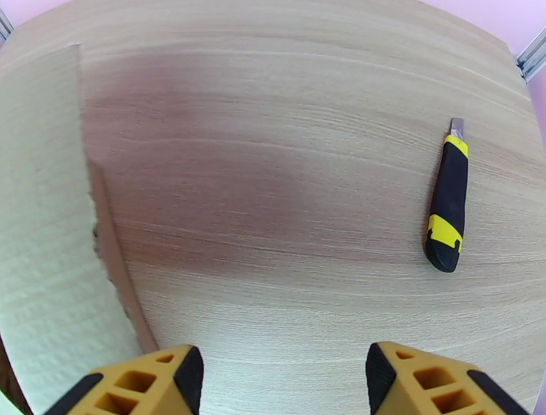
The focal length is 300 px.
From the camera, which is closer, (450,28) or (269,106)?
(269,106)

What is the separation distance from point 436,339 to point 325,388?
115mm

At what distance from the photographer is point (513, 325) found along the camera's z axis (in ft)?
0.735

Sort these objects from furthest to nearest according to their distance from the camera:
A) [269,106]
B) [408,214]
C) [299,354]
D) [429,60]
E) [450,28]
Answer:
[450,28] → [429,60] → [269,106] → [408,214] → [299,354]

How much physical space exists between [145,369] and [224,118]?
0.788ft

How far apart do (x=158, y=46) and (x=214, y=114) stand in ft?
0.451

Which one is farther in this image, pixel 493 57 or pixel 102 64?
pixel 493 57

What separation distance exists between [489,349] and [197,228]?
329 millimetres

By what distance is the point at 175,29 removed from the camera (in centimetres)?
30.1

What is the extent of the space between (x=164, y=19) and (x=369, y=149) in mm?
311

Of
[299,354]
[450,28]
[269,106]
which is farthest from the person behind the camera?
[450,28]

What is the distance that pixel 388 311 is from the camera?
23.0 centimetres

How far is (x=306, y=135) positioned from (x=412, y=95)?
140mm

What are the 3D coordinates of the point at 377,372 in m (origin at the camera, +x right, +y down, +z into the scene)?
(0.033, 0.053, 0.078)

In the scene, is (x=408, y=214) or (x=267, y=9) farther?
(x=267, y=9)

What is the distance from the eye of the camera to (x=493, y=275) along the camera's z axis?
238mm

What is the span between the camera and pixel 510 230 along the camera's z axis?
9.87 inches

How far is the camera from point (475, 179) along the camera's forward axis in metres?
0.264

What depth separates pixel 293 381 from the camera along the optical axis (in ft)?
0.703

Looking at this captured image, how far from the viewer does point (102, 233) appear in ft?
0.787

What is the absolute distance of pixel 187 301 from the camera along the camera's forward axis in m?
0.229

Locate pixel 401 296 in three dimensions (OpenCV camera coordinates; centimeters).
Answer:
(11.3, 7.8, 23.3)

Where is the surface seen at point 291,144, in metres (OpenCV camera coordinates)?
(0.017, -0.057, 0.264)
